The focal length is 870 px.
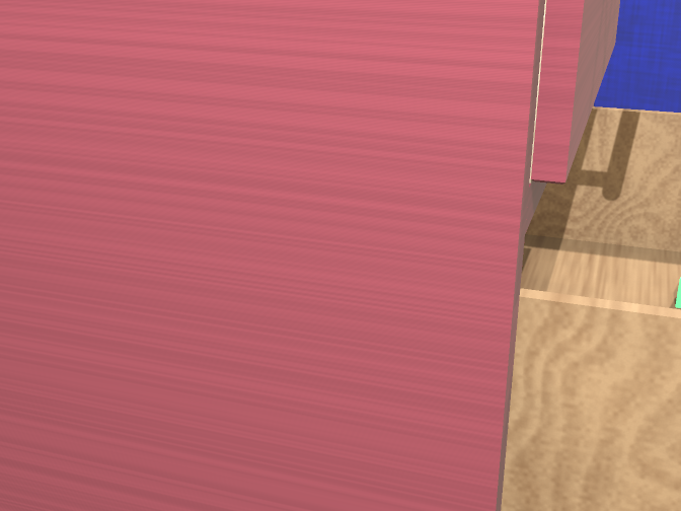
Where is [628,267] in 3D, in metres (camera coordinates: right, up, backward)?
(0.210, -0.008, -0.632)

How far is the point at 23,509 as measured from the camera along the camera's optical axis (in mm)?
417

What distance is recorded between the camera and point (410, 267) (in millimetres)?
306

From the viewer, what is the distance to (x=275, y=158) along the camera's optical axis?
30.9 centimetres

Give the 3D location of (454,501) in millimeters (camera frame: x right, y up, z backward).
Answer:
(44, -95, -335)

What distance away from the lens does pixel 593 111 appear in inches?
25.42

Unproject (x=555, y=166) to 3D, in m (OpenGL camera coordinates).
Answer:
(0.075, 0.031, -0.304)

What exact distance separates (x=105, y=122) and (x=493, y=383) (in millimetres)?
172

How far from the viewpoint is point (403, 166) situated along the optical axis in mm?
294

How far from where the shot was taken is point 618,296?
0.583 meters

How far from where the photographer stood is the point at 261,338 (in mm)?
338

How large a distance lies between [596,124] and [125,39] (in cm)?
43.1

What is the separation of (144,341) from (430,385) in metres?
0.120

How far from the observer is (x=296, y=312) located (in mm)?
328

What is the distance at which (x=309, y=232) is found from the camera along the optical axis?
31.5 centimetres
